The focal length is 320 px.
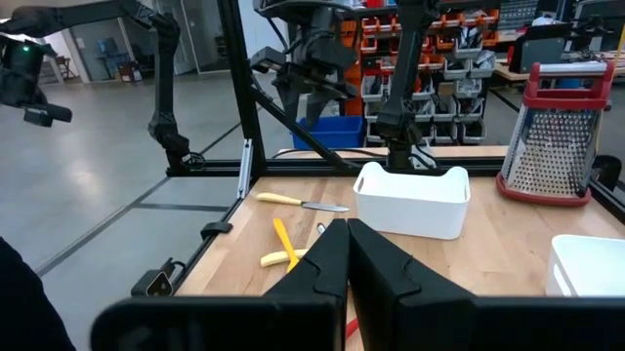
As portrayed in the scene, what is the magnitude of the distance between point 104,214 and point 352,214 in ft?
8.154

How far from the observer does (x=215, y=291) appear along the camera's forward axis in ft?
1.629

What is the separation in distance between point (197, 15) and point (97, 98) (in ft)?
7.345

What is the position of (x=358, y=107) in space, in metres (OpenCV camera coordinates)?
(0.382, -0.594, 2.657)

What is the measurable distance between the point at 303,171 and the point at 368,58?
68.09 inches

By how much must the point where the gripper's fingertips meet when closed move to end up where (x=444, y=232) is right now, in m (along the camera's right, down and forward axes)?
(0.213, 0.074, 0.428)

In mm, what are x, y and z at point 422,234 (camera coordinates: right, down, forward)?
(192, 99, 555)

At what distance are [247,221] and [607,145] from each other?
10.743 ft

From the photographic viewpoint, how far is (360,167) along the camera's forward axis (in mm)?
780

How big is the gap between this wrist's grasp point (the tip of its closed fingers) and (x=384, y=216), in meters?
0.473

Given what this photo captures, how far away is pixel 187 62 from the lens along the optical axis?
18.136ft

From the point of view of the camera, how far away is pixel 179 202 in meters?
2.492

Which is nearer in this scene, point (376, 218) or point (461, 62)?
point (376, 218)

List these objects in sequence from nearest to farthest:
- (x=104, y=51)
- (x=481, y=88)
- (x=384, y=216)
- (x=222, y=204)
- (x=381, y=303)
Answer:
(x=381, y=303)
(x=384, y=216)
(x=481, y=88)
(x=222, y=204)
(x=104, y=51)

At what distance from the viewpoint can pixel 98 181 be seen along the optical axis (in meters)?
2.983

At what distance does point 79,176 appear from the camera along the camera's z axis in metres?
3.149

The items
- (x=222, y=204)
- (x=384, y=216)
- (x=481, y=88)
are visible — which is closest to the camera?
(x=384, y=216)

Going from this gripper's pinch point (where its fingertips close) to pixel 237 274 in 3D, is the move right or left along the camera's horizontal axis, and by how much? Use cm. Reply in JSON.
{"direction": "left", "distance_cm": 13.6}

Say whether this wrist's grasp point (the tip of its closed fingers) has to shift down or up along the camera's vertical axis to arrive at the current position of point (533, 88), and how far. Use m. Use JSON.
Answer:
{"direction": "up", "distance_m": 0.177}

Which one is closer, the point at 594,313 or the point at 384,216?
the point at 594,313

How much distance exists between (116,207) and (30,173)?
170.7cm

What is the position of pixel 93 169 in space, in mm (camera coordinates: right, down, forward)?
(-2315, -97, 3299)

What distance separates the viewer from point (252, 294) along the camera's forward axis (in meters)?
0.481

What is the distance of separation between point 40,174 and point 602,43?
5.105 meters

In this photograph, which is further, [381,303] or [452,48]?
[452,48]

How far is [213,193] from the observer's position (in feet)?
8.443

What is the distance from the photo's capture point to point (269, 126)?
3578 mm
